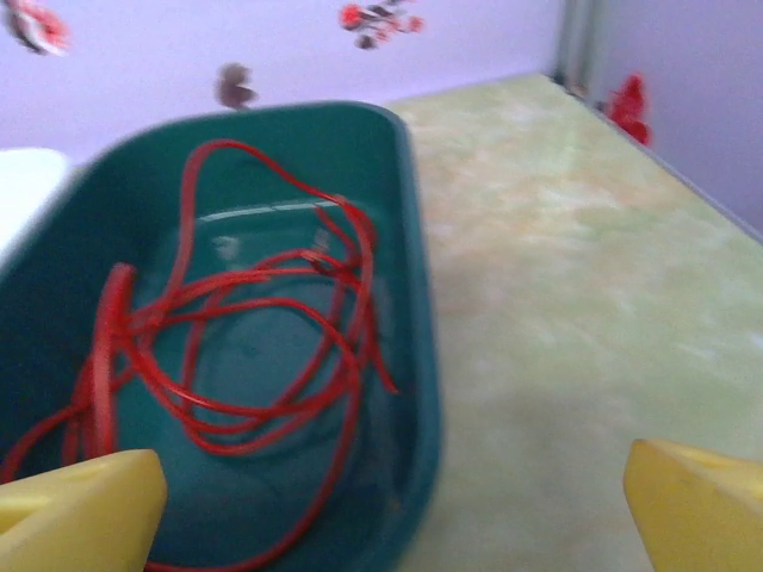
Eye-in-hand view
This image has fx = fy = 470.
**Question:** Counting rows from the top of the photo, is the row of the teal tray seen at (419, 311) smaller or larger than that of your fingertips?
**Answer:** The row number is smaller for the teal tray seen at (419, 311).

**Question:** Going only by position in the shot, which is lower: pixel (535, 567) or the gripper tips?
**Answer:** Pixel (535, 567) is lower in the shot.

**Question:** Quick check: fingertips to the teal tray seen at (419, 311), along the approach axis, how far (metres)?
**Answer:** 0.053 metres or so.

